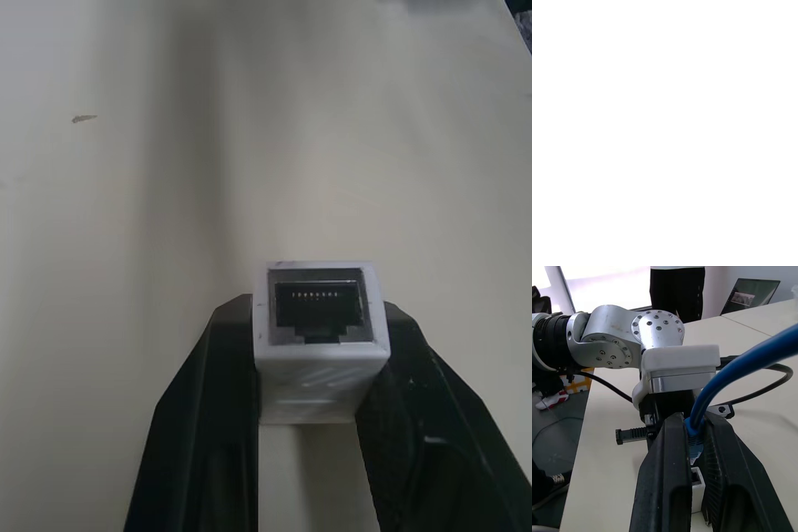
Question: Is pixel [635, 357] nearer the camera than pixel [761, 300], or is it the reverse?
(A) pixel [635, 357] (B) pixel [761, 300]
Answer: A

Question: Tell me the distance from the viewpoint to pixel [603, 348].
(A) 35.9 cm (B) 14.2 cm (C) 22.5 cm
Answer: C

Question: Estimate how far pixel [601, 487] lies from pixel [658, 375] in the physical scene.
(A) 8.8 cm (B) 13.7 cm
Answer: B

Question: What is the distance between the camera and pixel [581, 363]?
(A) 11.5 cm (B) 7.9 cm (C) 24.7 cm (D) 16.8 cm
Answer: C

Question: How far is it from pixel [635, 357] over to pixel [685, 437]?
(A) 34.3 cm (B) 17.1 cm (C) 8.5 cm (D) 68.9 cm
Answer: B

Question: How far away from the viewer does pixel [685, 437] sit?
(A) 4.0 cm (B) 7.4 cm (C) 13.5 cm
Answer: B

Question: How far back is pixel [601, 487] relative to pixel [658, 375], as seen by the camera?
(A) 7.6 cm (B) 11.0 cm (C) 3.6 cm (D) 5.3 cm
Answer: A

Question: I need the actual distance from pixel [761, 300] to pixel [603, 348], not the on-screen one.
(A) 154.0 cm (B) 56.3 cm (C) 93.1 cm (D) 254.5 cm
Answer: C

